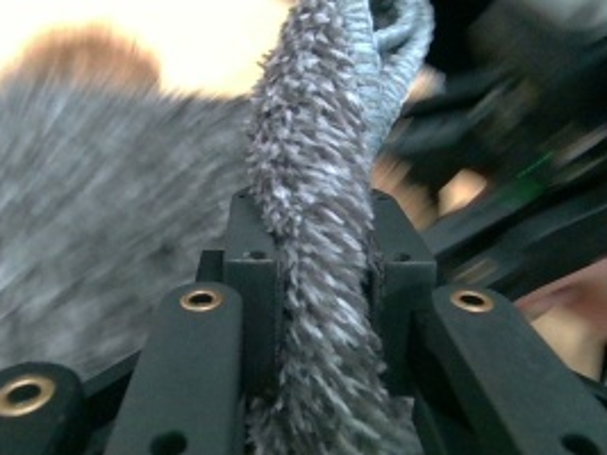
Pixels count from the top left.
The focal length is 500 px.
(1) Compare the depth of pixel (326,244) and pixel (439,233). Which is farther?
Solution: pixel (439,233)
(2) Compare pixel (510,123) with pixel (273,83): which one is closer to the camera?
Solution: pixel (273,83)
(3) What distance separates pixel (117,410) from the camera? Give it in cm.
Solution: 7.2 centimeters
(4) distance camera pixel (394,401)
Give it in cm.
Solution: 8.3 centimeters
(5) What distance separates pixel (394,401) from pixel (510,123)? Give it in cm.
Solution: 10.3 centimeters
